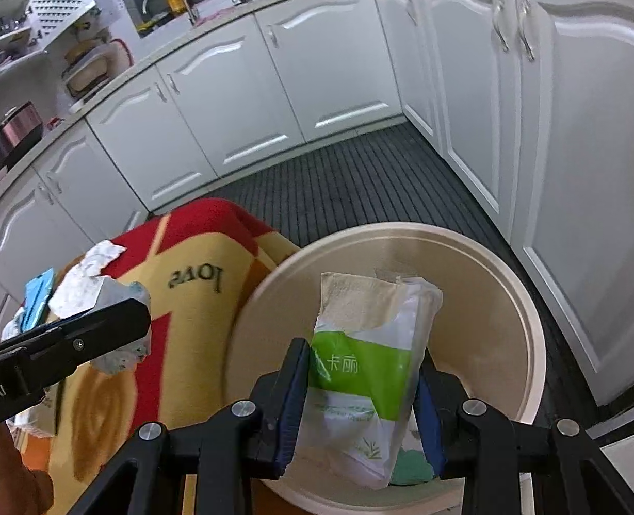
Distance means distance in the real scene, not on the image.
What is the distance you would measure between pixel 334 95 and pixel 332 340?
135.3 centimetres

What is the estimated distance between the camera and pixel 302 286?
0.33 m

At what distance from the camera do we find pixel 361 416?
0.09 meters

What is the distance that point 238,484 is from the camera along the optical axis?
0.173ft

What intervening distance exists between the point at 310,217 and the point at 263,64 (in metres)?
0.68

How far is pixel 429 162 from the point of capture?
108.7 centimetres

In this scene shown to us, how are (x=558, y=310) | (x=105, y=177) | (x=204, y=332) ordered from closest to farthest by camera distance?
(x=204, y=332) → (x=558, y=310) → (x=105, y=177)

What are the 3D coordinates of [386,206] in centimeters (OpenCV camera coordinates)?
(22.4, -16.8, 101.5)

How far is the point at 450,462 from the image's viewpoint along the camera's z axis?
0.191 feet

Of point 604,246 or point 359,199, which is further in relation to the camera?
point 359,199

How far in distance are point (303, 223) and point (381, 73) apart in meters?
0.74

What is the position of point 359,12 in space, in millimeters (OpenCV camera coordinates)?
(134, -967, 974)

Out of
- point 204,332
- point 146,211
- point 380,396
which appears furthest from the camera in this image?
point 146,211

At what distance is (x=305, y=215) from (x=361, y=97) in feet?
2.00

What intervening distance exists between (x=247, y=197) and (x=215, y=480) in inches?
53.75

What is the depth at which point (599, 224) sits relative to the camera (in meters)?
0.32

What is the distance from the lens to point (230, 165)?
144.1 cm

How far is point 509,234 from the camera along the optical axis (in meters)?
0.66

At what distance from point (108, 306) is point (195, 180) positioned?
149.7 cm

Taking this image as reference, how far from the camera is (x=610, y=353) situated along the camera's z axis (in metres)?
0.33

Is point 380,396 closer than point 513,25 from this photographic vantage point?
Yes

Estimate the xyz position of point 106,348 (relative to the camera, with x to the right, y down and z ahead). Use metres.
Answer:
(-0.091, 0.037, 0.111)
